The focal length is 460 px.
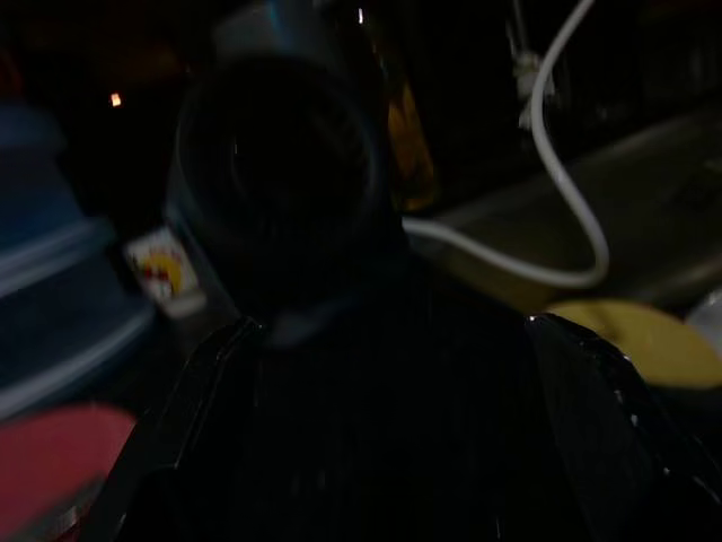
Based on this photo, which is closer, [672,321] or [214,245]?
[214,245]

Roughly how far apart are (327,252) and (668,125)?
0.524 m

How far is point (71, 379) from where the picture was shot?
372 millimetres

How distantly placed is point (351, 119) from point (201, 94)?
0.104 meters

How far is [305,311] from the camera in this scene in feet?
1.103

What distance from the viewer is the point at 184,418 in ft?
0.233

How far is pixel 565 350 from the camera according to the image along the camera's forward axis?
92 millimetres

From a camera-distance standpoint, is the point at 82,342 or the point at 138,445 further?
the point at 82,342

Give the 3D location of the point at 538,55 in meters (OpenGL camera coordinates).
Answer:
(0.216, 0.255, -0.559)

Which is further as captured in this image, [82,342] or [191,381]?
[82,342]

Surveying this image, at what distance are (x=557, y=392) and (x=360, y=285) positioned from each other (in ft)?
0.827

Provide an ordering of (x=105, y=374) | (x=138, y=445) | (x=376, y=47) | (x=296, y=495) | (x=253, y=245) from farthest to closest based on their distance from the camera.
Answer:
1. (x=376, y=47)
2. (x=105, y=374)
3. (x=253, y=245)
4. (x=296, y=495)
5. (x=138, y=445)

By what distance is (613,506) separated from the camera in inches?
2.81

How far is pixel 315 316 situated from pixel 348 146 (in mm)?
126

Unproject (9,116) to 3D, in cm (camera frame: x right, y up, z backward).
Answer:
(-28.1, 11.5, -35.9)

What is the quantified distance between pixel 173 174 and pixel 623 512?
0.282m

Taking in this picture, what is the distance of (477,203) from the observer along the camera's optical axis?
528mm

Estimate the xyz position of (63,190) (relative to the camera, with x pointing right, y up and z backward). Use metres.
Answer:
(-0.314, 0.076, -0.472)

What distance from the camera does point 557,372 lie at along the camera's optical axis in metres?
0.095

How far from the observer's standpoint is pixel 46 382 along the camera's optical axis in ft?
1.201

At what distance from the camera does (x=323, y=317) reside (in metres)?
0.331

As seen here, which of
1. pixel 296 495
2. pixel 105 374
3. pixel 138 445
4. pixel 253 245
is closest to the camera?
pixel 138 445

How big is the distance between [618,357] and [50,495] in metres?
0.250
